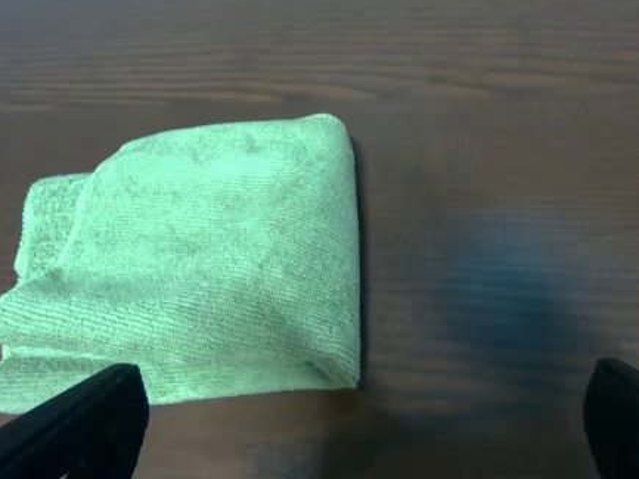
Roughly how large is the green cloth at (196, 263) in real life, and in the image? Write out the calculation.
Real span ≈ 14.7 cm
Endpoints: (18, 279), (357, 249)
Span in the image = √((357 − 18)² + (279 − 249)²) = 340 px
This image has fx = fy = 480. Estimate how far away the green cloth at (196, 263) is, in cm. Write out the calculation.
Depth = focal length × real span ÷ span in the image = 480 × 14.7 ÷ 340 = 20.8 cm
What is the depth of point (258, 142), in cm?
22.5
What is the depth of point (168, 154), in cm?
23.0
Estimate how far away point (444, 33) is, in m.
0.326
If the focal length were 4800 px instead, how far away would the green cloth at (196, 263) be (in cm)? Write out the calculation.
Depth = focal length × real span ÷ span in the image = 4800 × 14.7 ÷ 340 = 207.5 cm
